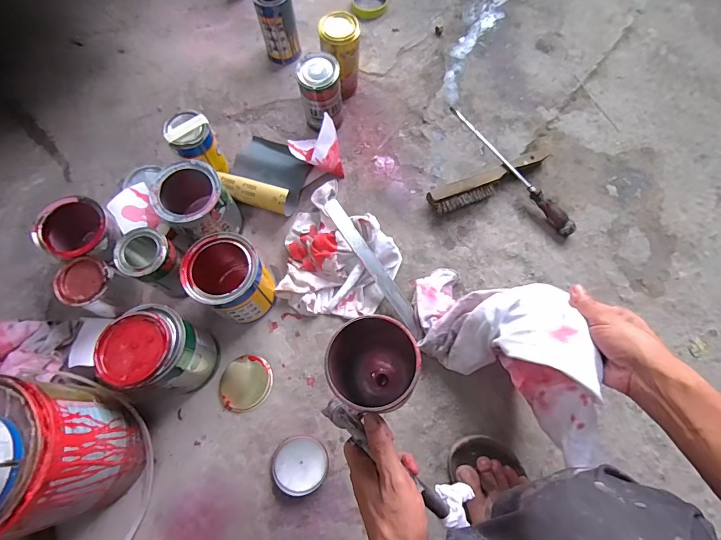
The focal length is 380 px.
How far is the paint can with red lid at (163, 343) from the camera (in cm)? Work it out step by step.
Endpoints: (93, 352), (220, 351)
Physical size ≈ 17.9 cm
Size in pixels = sqrt((220 - 93)^2 + (352 - 351)^2) = 127 px
Depth = focal length * physical size / size in pixels = 380 * 17.9 / 127 = 53.6 cm
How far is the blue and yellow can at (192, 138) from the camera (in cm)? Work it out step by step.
Endpoints: (192, 110), (221, 172)
Physical size ≈ 11.9 cm
Size in pixels = sqrt((221 - 192)^2 + (172 - 110)^2) = 68 px
Depth = focal length * physical size / size in pixels = 380 * 11.9 / 68 = 66.5 cm
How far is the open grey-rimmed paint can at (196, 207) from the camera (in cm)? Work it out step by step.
Endpoints: (150, 188), (241, 231)
Physical size ≈ 16.8 cm
Size in pixels = sqrt((241 - 150)^2 + (231 - 188)^2) = 101 px
Depth = focal length * physical size / size in pixels = 380 * 16.8 / 101 = 63.2 cm
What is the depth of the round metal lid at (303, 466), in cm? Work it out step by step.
Endpoints: (300, 435), (300, 497)
Physical size ≈ 9.1 cm
Size in pixels = 497 - 435 = 62 px
Depth = focal length * physical size / size in pixels = 380 * 9.1 / 62 = 55.8 cm
